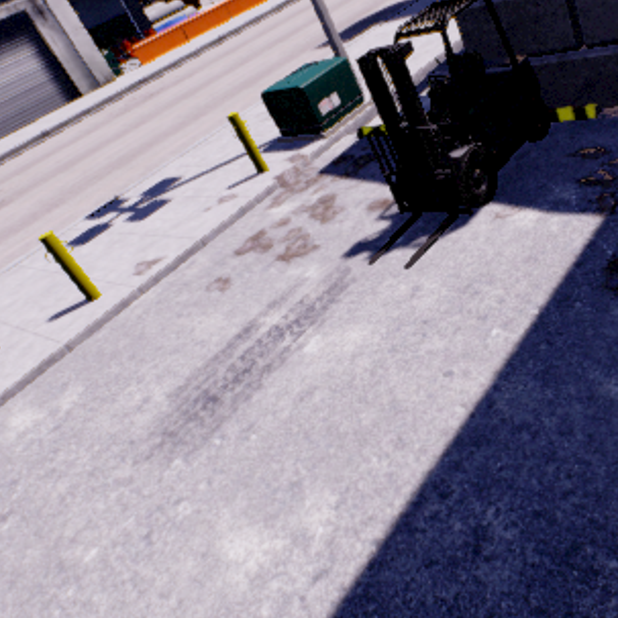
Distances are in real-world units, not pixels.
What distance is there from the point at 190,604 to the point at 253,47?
26.4 metres

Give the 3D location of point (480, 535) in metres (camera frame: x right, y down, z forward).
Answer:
(1.19, 1.54, 4.42)

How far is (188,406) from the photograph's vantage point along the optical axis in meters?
7.50

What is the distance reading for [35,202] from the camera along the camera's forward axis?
19987 millimetres

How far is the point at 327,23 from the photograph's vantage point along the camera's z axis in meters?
12.9

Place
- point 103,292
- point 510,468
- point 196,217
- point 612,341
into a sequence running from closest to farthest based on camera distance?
1. point 510,468
2. point 612,341
3. point 103,292
4. point 196,217

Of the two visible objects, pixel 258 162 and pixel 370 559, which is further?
pixel 258 162

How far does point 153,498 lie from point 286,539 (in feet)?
5.65

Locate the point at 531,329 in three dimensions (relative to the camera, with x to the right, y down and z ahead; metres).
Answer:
(2.07, 0.19, 5.77)

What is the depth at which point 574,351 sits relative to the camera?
528cm

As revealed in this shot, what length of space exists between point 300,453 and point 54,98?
1301 inches

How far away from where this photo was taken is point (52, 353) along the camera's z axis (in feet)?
32.7

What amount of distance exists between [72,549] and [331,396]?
2594 millimetres

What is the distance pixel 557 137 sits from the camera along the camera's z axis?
8.60 meters

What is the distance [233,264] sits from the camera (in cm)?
1007

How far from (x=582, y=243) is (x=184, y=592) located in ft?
15.7

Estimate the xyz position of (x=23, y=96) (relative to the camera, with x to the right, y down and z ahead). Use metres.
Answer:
(-13.00, -10.16, 33.72)

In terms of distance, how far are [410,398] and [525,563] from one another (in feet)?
6.55

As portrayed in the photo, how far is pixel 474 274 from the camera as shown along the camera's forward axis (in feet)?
22.7

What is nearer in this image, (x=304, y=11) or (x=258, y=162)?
(x=258, y=162)

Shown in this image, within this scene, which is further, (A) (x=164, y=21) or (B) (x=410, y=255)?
(A) (x=164, y=21)

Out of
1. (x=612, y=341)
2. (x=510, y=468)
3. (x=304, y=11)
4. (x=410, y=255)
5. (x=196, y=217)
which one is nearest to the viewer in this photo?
(x=510, y=468)

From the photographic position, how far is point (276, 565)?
203 inches
